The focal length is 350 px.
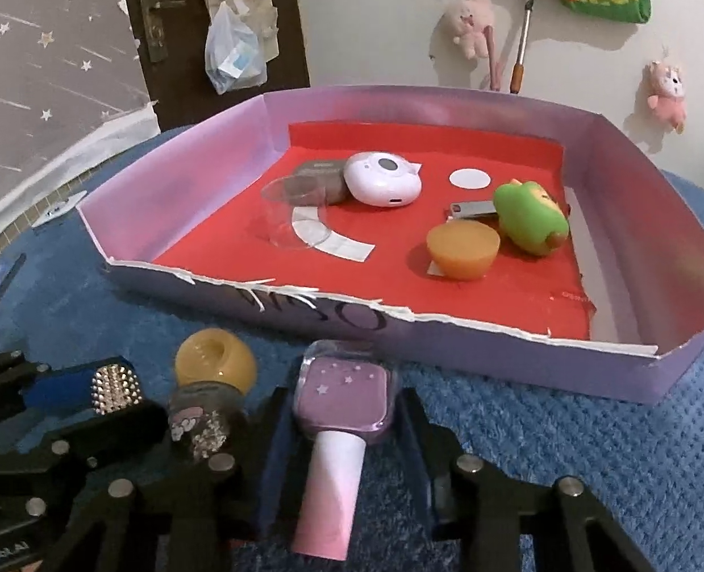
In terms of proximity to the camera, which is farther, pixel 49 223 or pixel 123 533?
pixel 49 223

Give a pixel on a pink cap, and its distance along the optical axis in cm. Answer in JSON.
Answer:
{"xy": [330, 497], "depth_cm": 8.9}

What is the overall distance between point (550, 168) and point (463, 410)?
0.227 metres

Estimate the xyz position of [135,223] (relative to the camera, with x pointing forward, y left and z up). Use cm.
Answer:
(19.9, 14.5, 4.5)

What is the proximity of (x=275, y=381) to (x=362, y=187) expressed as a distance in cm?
13.5

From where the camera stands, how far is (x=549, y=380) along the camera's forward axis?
0.115m

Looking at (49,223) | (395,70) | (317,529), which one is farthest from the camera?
(395,70)

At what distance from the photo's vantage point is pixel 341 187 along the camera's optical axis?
0.234 metres

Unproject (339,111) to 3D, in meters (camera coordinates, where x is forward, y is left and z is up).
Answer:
(0.291, 0.011, 0.160)

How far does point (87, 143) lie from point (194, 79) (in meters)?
0.409

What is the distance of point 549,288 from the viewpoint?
0.156 m

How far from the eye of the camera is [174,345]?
159 millimetres

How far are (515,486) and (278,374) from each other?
10.3cm

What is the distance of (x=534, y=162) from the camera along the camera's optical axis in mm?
249

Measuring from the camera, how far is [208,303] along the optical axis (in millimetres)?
156

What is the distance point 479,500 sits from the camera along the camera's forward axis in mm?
61

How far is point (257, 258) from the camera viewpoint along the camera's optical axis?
201 mm

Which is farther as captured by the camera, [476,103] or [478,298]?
[476,103]
